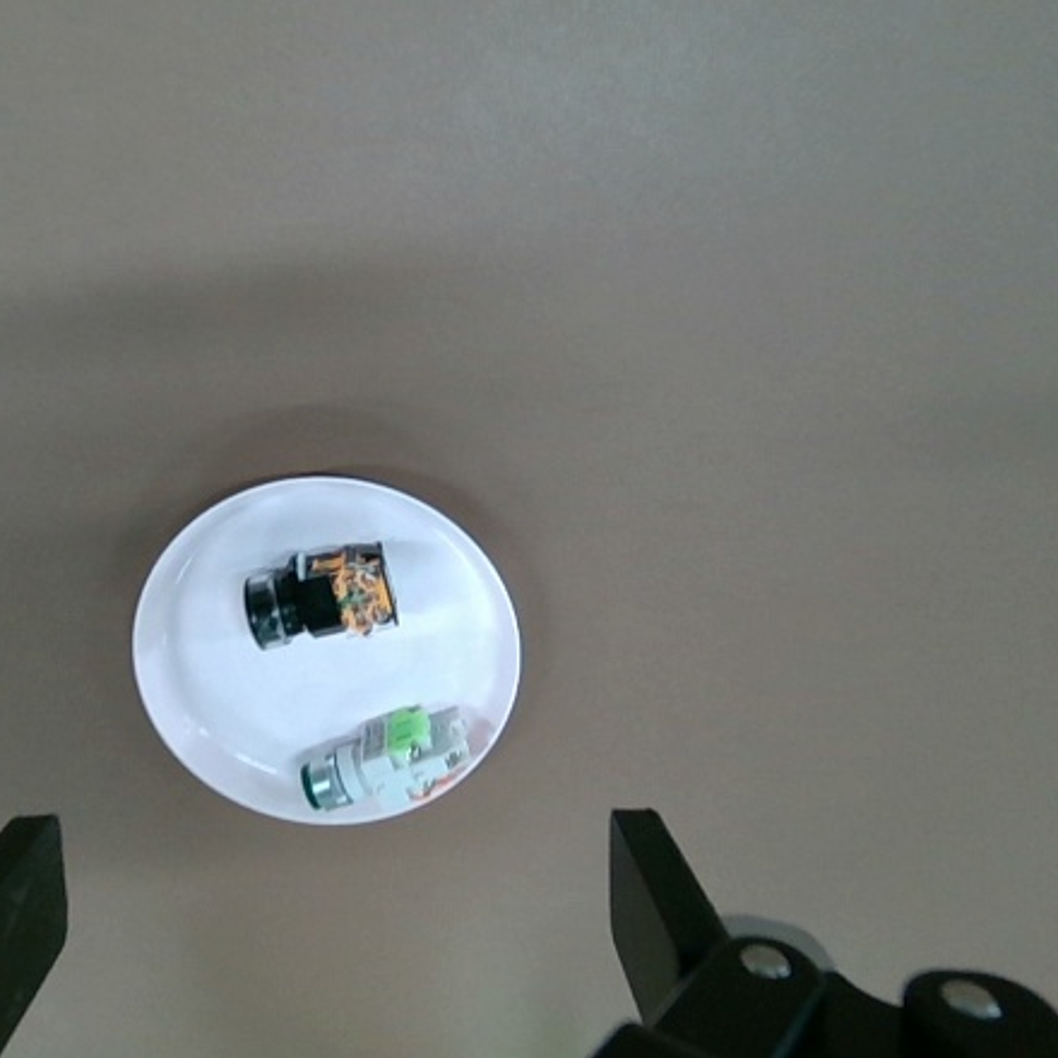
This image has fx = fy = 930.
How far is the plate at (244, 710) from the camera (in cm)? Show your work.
True size ≈ 18.4 cm
Edges: (133, 650), (518, 650)
Size in the image = 518 - 133 = 385 px
Distance = focal length · true size / size in the image = 930 · 18.4 / 385 = 44.4 cm
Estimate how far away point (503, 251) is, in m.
0.40
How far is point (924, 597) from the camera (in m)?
0.45
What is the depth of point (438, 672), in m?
0.46
